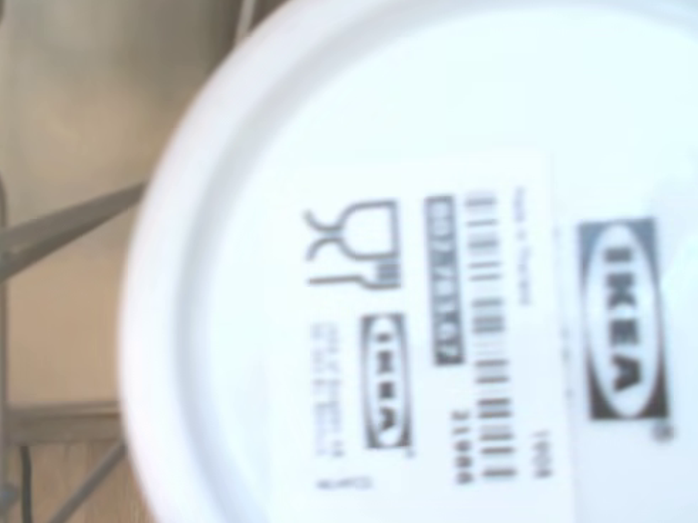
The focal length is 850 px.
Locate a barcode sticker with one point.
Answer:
[424,360]

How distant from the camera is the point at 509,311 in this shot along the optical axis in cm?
8.9

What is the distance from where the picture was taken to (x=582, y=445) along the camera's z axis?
0.087 metres

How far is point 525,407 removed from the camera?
0.088 meters

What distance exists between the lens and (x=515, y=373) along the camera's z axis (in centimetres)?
8.8

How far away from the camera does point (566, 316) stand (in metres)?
0.088
